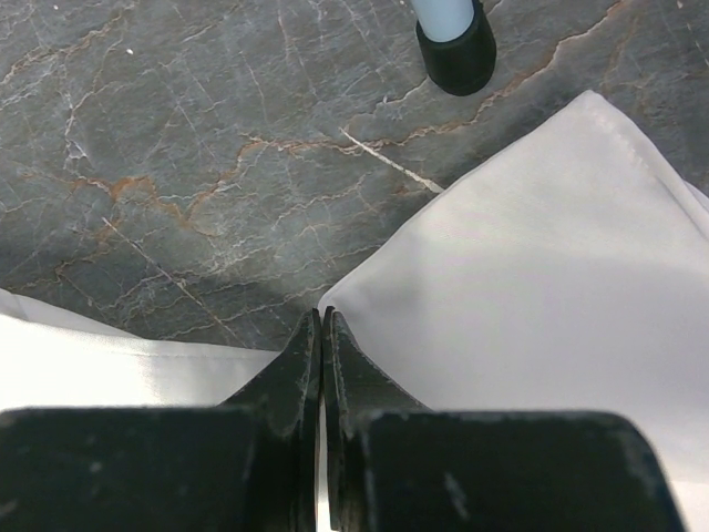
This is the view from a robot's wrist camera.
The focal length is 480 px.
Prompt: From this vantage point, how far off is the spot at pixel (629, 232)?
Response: About 5.8 inches.

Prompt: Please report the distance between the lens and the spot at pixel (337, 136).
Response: About 6.1 inches.

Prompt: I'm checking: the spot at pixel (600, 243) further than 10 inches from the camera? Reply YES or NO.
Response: NO.

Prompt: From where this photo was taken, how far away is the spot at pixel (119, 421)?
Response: About 1.3 inches.

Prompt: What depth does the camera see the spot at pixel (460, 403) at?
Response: About 6.3 inches.

